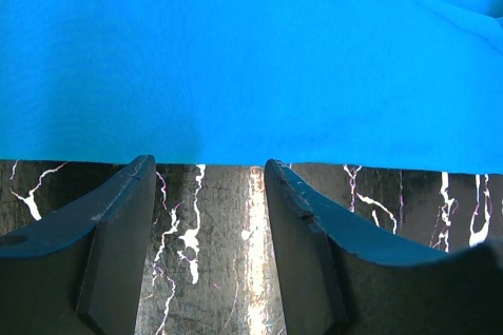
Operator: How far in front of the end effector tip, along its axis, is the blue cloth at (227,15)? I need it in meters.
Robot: ~0.098 m.
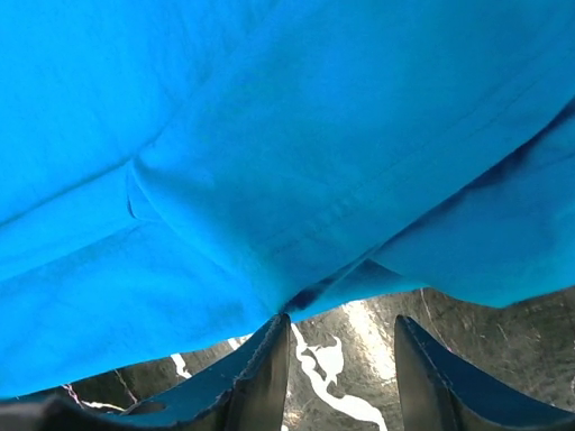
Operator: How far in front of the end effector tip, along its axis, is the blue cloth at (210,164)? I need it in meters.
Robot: ~0.055 m.
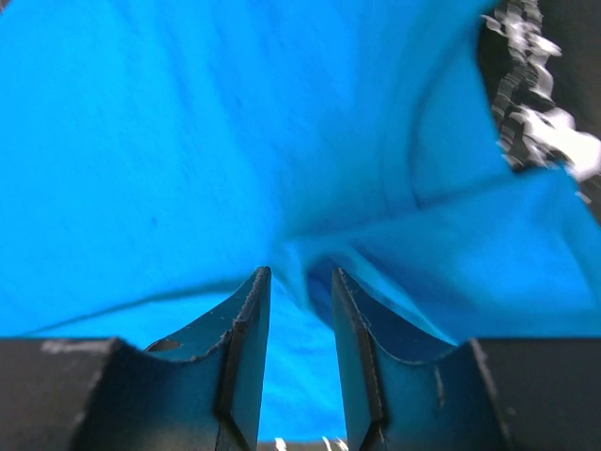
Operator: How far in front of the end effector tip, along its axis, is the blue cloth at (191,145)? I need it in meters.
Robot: ~0.102 m.
